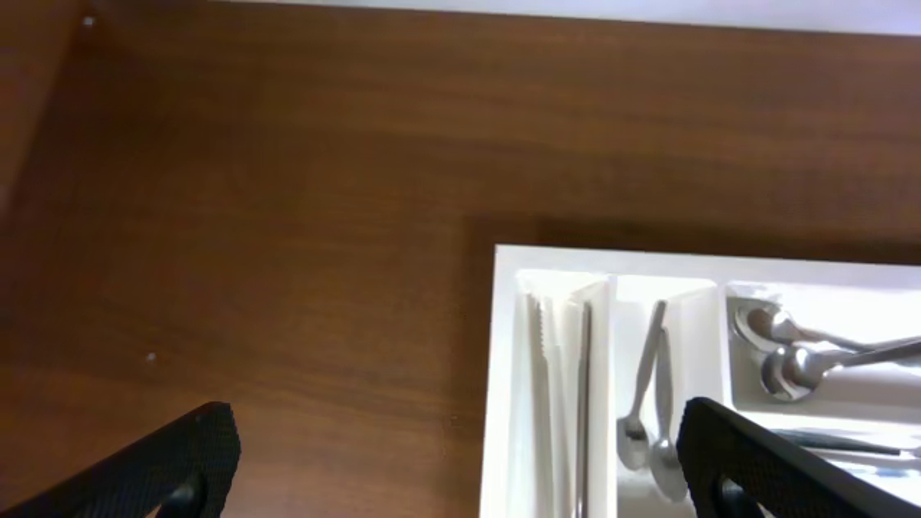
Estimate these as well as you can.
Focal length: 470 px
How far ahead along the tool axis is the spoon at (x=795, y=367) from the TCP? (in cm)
22.2 cm
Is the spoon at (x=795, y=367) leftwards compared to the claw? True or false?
false
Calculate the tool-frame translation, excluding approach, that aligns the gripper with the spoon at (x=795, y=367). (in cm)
right 26.4 cm; down 16.6 cm
